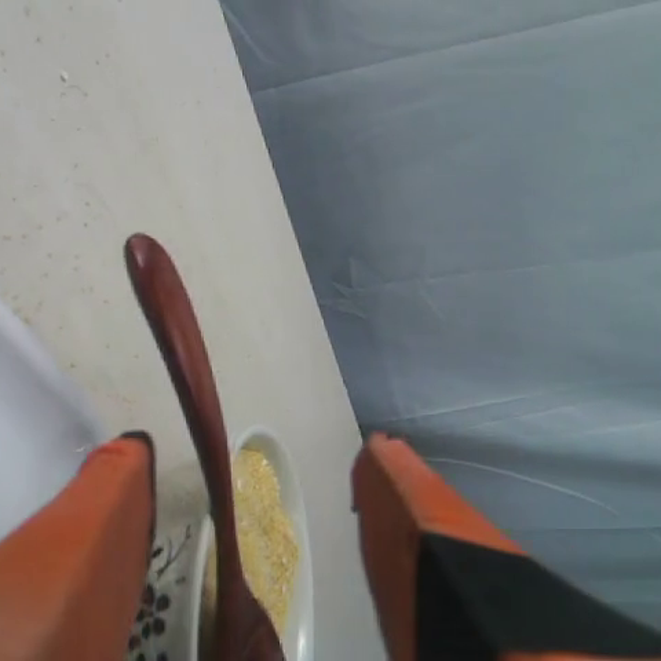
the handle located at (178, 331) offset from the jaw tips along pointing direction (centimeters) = 5
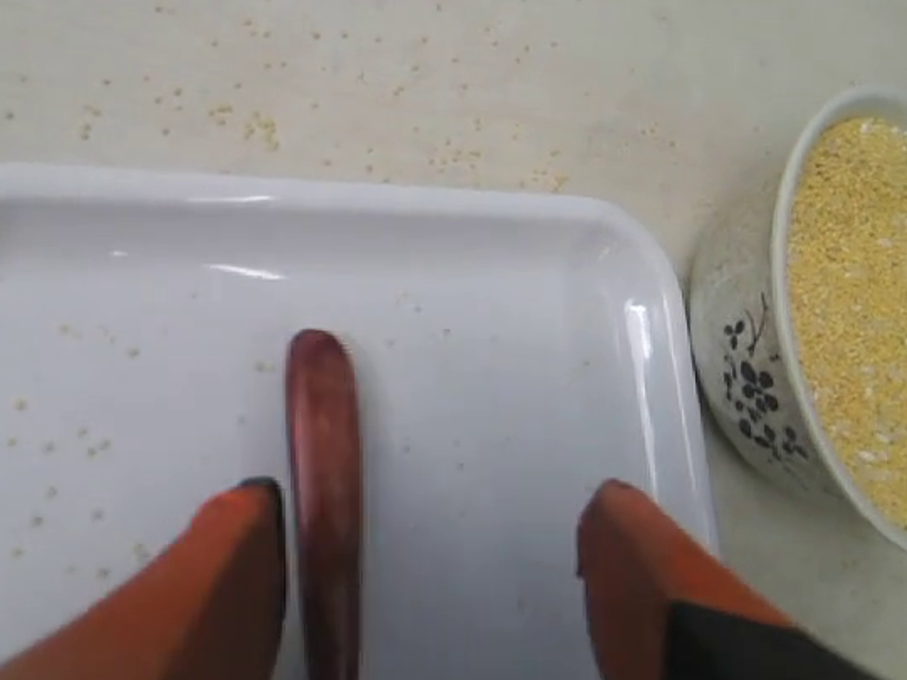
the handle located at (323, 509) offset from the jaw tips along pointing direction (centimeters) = 4
